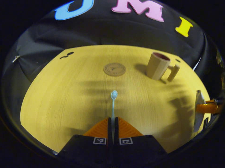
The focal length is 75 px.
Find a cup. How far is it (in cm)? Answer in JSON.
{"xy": [157, 65], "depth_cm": 21.5}
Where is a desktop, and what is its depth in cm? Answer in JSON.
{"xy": [62, 93], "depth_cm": 21.4}
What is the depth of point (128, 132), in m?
0.09
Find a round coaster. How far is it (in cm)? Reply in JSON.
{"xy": [115, 69], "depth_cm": 30.2}
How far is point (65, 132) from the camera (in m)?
0.13
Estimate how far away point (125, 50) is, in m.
0.44
